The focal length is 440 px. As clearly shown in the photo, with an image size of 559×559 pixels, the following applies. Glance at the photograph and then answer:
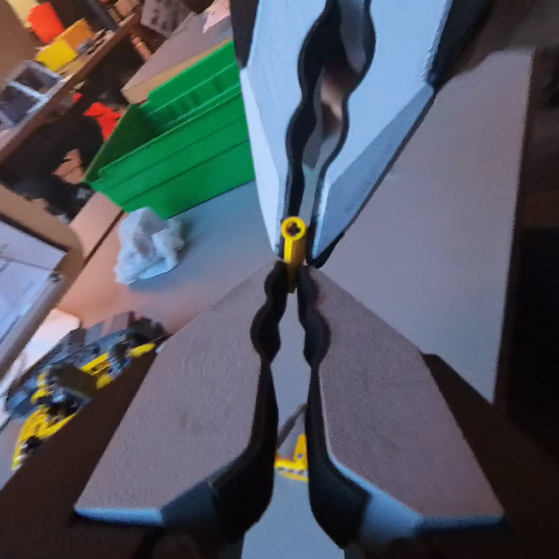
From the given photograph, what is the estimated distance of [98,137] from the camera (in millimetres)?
2523

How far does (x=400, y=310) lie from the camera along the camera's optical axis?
311 millimetres

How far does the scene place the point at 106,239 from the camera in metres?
0.695

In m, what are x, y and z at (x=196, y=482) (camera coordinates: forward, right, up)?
(0.067, -0.013, -0.032)

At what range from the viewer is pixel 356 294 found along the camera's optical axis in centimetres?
34.3

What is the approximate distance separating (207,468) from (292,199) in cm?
9.5

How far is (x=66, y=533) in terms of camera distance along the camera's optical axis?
0.198ft

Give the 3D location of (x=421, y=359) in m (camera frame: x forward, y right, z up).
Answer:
(0.092, 0.031, -0.018)

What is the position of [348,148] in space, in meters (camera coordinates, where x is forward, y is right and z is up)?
(0.139, 0.022, 0.039)

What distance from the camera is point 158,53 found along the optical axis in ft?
3.322

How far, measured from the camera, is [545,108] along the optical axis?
1.422 metres

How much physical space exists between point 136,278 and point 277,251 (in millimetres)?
441

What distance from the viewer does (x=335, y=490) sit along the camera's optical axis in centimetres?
6.8

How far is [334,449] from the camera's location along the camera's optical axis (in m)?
0.072
